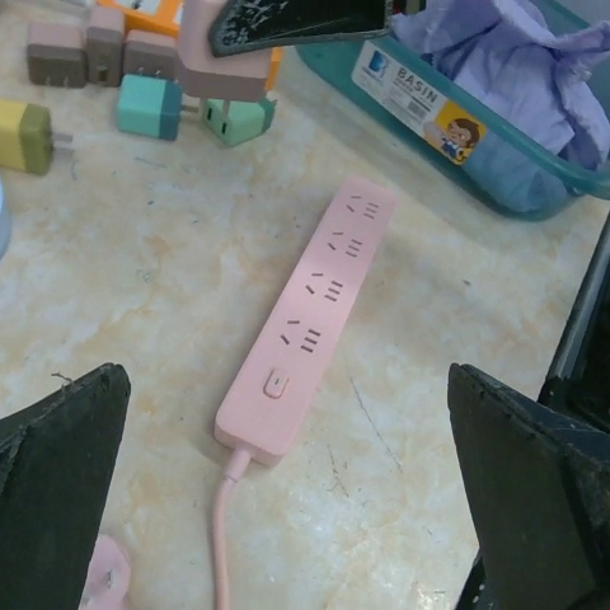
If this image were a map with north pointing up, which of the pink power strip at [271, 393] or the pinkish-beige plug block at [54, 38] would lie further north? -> the pinkish-beige plug block
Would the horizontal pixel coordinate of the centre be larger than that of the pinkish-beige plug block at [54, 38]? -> yes
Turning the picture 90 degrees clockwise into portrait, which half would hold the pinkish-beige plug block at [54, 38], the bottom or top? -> top
